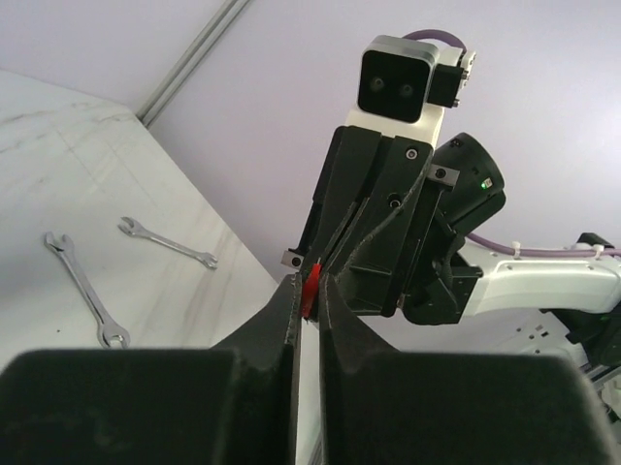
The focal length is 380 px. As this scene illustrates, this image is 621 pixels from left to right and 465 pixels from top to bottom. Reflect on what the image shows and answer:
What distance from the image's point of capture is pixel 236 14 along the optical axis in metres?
0.797

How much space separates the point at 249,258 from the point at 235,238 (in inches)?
1.97

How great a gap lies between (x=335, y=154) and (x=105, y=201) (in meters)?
0.430

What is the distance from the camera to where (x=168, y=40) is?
2.499ft

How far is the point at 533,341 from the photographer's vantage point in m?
0.438

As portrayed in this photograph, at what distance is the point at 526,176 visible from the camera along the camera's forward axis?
2.436 feet

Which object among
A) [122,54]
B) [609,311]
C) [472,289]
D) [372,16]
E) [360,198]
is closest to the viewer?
[360,198]

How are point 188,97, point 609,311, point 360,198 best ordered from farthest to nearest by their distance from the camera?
point 188,97
point 609,311
point 360,198

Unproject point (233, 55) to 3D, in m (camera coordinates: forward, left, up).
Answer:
(0.820, 0.168, 0.388)

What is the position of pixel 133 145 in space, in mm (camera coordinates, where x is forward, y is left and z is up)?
(710, 333, 167)

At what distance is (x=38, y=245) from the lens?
0.399 meters

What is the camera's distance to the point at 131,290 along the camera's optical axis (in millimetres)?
456

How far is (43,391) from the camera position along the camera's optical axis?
3.3 centimetres

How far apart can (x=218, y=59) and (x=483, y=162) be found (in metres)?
0.720

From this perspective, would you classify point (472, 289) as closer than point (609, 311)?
Yes

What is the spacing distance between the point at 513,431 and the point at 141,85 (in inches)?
36.23

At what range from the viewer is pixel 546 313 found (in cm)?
43.7

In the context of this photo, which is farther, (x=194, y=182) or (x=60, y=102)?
(x=194, y=182)

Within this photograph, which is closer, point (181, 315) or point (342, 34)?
point (181, 315)

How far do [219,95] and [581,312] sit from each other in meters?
0.766

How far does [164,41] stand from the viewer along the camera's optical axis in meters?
0.755

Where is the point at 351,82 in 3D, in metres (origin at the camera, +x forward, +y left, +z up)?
(0.780, -0.085, 0.312)

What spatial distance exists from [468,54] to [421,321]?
0.211 metres
